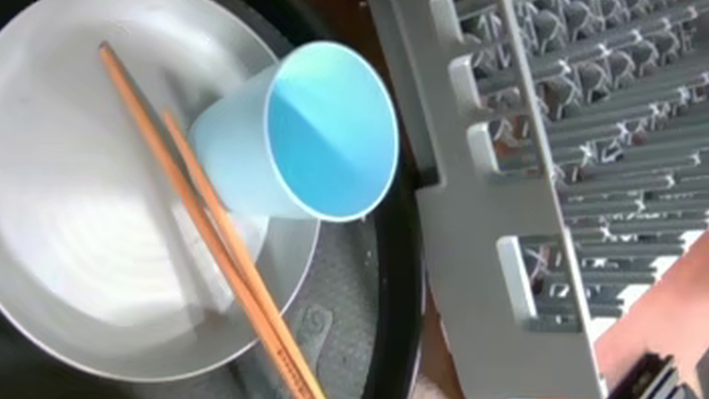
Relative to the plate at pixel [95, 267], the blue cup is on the right in the image.
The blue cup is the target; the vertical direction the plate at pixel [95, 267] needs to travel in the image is up.
